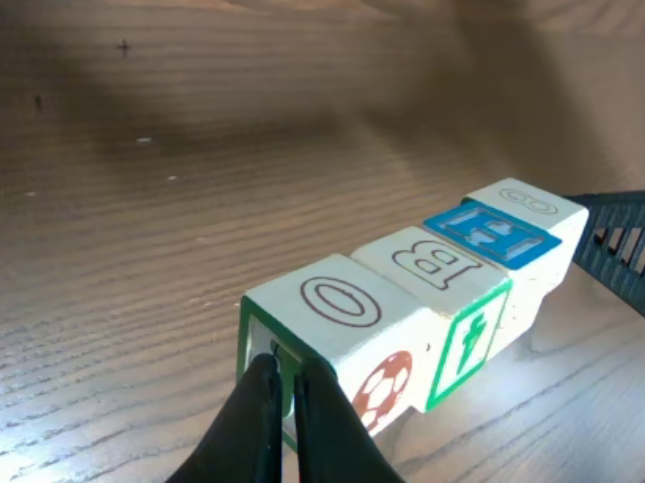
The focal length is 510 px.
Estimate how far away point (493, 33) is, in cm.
33.9
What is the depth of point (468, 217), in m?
0.14
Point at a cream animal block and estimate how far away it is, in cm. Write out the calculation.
Position in the image: (329, 312)
Edges: (285, 275), (392, 419)
Apparent size = √((392 - 285)² + (419 - 275)²) = 179 px
True size ≈ 3.8 cm
Distance from the camera = focal length × true size / apparent size = 510 × 3.8 / 179 = 10.8 cm
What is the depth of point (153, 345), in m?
0.19
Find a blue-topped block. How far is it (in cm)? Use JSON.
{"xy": [477, 225], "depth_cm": 14.0}
